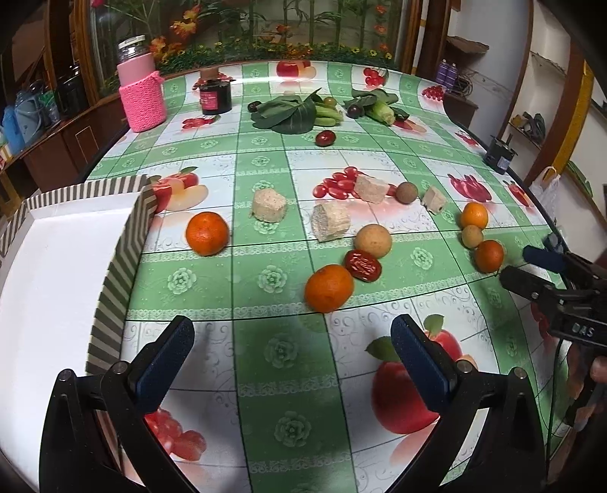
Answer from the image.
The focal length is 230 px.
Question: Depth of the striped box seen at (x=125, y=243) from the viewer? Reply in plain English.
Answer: The distance from the camera to the striped box seen at (x=125, y=243) is 0.138 metres.

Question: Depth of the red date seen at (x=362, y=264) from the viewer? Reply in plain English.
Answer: The distance from the camera to the red date seen at (x=362, y=264) is 0.156 metres.

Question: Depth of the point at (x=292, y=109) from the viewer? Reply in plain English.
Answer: The distance from the camera to the point at (x=292, y=109) is 0.291 metres.

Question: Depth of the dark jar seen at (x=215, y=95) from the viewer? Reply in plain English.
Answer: The distance from the camera to the dark jar seen at (x=215, y=95) is 0.320 metres.

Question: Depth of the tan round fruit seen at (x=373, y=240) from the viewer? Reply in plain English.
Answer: The distance from the camera to the tan round fruit seen at (x=373, y=240) is 0.160 metres.

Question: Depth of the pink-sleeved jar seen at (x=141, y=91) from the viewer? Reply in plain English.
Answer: The distance from the camera to the pink-sleeved jar seen at (x=141, y=91) is 0.264 metres.

